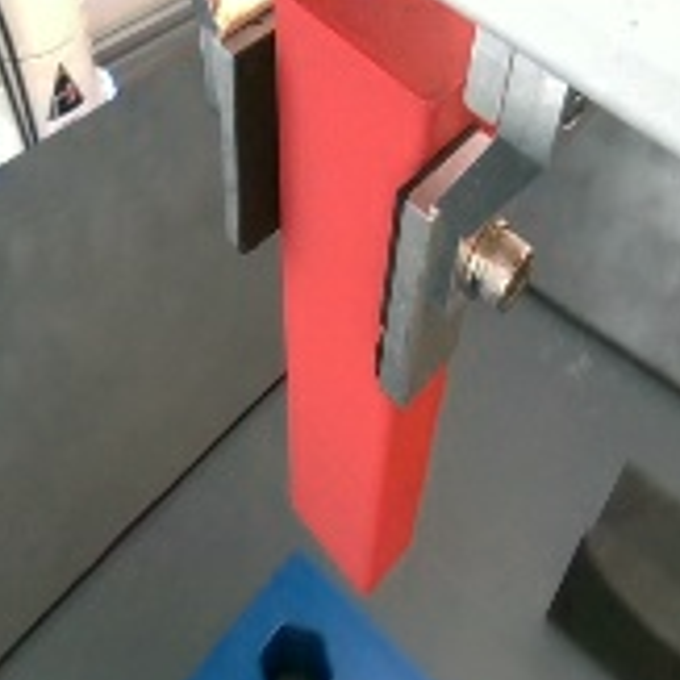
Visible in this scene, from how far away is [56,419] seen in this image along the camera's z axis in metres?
0.435

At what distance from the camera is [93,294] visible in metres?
0.459

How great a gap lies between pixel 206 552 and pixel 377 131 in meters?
0.380

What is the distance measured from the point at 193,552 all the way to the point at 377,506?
0.995 ft

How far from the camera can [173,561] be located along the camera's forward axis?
456 mm

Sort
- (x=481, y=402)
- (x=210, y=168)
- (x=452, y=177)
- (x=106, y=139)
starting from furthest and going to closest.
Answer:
(x=481, y=402)
(x=210, y=168)
(x=106, y=139)
(x=452, y=177)

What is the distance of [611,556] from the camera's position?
18.77 inches

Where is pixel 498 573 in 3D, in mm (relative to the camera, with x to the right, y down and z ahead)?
(114, 127, 471)

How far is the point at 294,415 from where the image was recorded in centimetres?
20.6

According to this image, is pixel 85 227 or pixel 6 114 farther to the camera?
pixel 6 114

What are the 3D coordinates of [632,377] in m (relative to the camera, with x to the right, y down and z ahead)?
(0.256, 0.026, 0.593)

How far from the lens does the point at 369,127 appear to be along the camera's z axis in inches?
5.01

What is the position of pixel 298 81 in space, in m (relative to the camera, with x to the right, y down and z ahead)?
(-0.009, -0.039, 0.137)

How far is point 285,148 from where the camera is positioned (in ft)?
0.494

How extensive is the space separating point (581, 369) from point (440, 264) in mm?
515

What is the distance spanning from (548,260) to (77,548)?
1.504ft

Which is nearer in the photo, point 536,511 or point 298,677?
point 298,677

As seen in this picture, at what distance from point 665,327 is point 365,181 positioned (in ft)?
1.746

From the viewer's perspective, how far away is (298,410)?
202 mm

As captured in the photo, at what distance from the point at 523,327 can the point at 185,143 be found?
327 millimetres

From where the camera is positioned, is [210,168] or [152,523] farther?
[210,168]

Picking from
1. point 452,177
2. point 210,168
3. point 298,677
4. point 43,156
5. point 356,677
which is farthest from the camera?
point 210,168

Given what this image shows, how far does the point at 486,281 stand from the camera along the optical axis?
12.1 centimetres
